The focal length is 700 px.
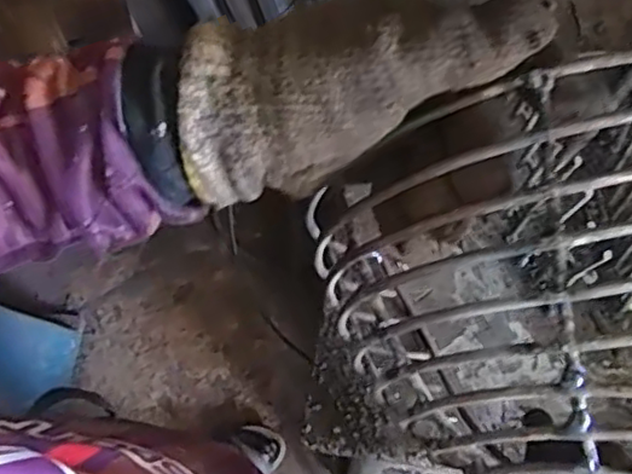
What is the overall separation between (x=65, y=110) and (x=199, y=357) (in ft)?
3.76

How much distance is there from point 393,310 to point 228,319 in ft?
3.21

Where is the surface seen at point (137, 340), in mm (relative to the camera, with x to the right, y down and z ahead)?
(-349, 205, 1405)

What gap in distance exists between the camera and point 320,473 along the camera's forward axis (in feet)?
4.12

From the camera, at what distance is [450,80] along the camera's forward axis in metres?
0.25

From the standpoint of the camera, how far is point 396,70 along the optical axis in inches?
9.70

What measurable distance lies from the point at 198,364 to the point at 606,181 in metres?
1.21

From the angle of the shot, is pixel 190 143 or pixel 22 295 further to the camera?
pixel 22 295

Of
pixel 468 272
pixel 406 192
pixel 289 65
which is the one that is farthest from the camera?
pixel 468 272

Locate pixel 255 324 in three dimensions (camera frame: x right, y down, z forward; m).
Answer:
(-0.117, 0.174, 1.394)

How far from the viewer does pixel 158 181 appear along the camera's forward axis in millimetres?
290

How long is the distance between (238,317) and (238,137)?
1162mm

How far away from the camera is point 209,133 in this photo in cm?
27.4

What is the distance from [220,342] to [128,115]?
3.786ft

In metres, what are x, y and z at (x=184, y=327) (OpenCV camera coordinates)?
(-0.259, 0.180, 1.411)

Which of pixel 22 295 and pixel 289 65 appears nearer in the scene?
pixel 289 65

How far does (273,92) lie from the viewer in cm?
26.2

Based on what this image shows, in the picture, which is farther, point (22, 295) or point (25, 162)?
point (22, 295)

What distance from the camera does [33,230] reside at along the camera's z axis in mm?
312

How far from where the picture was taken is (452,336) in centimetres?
45.6

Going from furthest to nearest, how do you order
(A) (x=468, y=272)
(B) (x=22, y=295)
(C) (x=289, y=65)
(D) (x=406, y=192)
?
(B) (x=22, y=295) → (A) (x=468, y=272) → (D) (x=406, y=192) → (C) (x=289, y=65)

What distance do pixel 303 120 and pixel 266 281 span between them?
1.18 metres

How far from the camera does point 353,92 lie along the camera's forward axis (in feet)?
0.82
